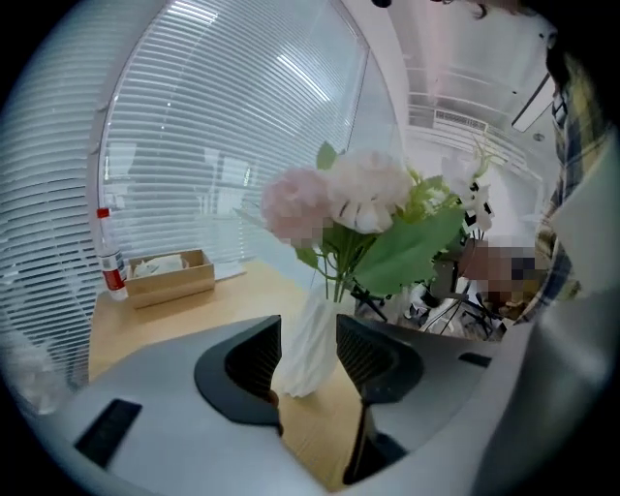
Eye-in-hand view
Prompt: Given the point at column 206, row 260 and the point at column 266, row 255, return the one farther from the camera. Answer in a sentence.
Response: The point at column 266, row 255 lies farther out.

Prompt: Given the point at column 297, row 306 and the point at column 357, row 117, return the one farther from the camera. Answer in a sentence.
Response: The point at column 357, row 117 lies farther out.

Prompt: Given the point at column 272, row 322 and the point at column 277, row 124, return the one farther from the camera. Answer in a sentence.
Response: The point at column 277, row 124 lies farther out.

Prompt: Tell me how far into the scene the point at column 221, row 183 sits, measured from the camera. Measure in inches. Tell me briefly.
Response: Around 15.7 in.

